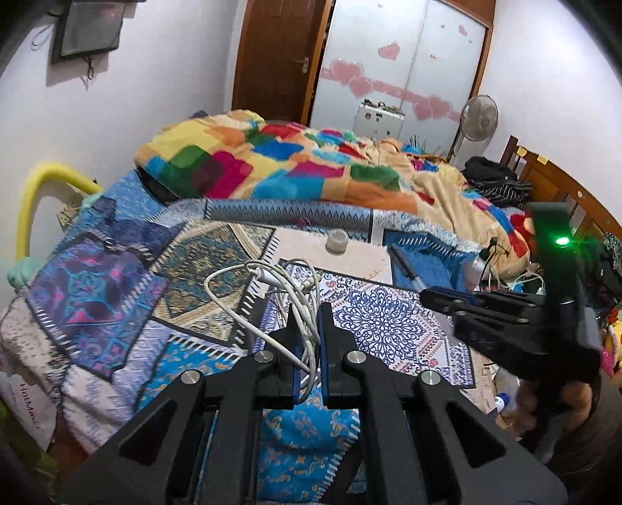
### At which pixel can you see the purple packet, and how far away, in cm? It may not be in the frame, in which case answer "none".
none

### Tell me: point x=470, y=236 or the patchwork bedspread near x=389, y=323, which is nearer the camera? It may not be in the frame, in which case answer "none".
The patchwork bedspread near x=389, y=323

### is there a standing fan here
Yes

